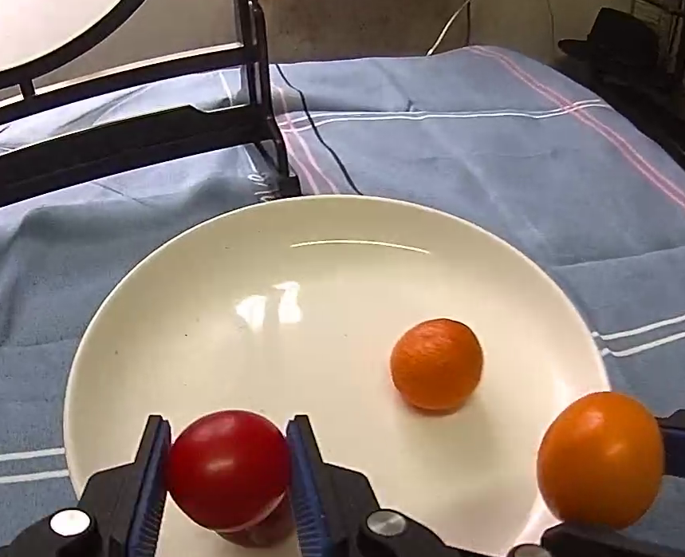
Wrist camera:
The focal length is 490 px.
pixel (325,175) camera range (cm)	39.6
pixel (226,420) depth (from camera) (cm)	10.8
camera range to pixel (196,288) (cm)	26.6
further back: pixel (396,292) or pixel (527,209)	pixel (527,209)
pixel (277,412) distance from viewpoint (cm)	22.3
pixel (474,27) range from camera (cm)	106.1
